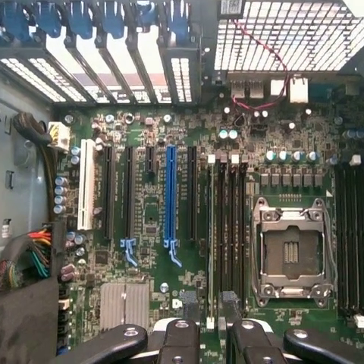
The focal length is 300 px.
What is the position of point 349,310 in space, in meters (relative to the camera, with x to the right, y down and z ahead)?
(0.156, 0.119, 0.267)

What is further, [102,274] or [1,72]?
[102,274]

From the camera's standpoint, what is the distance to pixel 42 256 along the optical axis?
264 mm

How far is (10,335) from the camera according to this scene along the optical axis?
20.4 cm

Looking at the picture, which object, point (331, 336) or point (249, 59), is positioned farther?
point (331, 336)

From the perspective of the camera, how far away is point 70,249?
29.7cm

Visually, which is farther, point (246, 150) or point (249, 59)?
point (246, 150)

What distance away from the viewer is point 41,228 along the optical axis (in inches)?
10.65

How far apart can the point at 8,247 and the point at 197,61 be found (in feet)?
0.66

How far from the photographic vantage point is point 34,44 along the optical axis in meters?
0.20

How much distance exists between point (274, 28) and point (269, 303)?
0.775 feet

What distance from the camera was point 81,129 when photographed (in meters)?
0.31

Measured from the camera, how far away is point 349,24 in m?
0.20

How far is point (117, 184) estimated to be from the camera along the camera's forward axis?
0.984 feet

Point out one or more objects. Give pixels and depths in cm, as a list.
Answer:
- CPU socket [292, 253]: 28.1 cm
- ram [211, 242]: 26.1 cm

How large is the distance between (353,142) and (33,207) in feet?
1.03

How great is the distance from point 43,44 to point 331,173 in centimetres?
26.8

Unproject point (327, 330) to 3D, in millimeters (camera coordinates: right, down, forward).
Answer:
(139, 142, 275)
